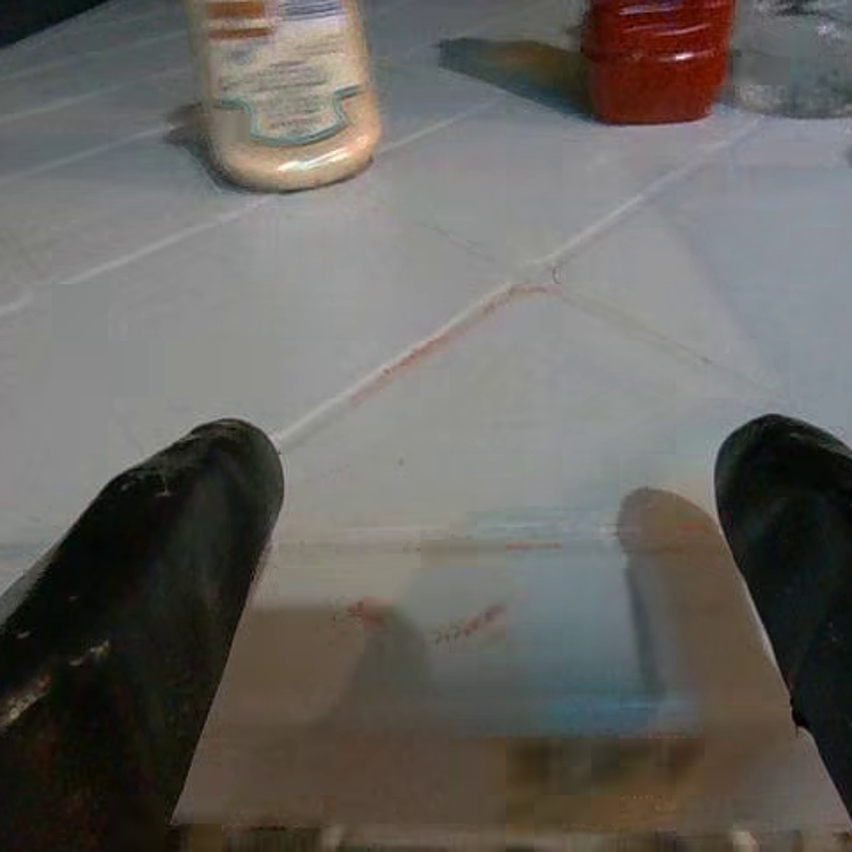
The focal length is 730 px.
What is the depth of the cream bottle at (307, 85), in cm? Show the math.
Physical size ≈ 5.7 cm
Opposite edges: (201, 101), (372, 77)
Size in pixels = sqrt((372 - 201)^2 + (101 - 77)^2) = 173 px
Distance = focal length * physical size / size in pixels = 730 * 5.7 / 173 = 24.1 cm
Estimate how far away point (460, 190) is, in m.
0.250
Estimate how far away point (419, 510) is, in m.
0.133
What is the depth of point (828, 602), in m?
0.075
